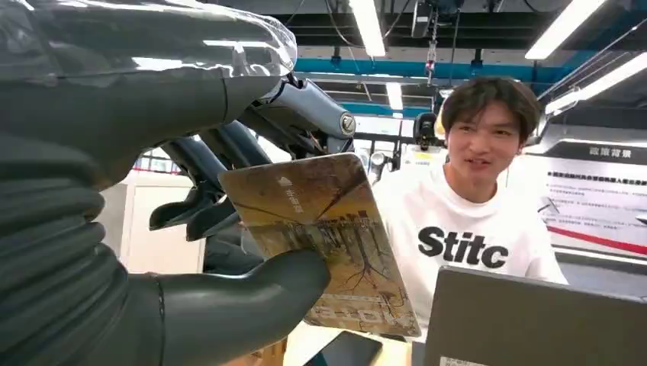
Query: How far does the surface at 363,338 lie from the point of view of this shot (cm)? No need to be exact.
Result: 55
